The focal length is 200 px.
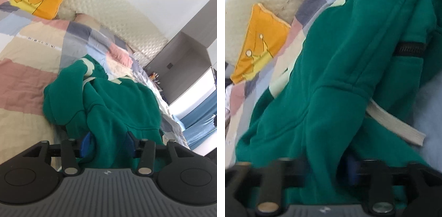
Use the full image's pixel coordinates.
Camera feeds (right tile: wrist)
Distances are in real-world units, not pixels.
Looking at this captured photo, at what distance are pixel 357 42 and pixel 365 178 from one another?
92 millimetres

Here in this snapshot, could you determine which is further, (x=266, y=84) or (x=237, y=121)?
(x=237, y=121)

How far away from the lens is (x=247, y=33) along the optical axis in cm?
109.3

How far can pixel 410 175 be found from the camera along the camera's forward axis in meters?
0.077

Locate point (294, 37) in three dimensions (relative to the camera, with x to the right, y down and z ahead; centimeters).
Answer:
(-17.6, -32.8, 83.7)

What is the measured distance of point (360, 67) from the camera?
130 mm

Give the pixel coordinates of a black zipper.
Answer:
(410, 49)

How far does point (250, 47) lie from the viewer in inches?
44.16

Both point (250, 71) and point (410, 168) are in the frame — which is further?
point (250, 71)

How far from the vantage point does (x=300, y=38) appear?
778 millimetres

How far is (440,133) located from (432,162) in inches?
1.32

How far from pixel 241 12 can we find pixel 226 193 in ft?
4.403

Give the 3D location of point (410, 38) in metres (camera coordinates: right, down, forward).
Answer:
(0.063, -0.057, 0.143)

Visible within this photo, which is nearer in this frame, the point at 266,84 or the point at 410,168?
the point at 410,168

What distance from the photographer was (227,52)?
1.291 metres

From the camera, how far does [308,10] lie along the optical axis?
2.569ft

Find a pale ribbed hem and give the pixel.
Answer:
(396, 126)

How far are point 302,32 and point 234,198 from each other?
82.3 cm

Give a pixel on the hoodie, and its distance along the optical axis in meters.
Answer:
(349, 60), 0.130 meters

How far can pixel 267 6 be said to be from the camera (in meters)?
1.050
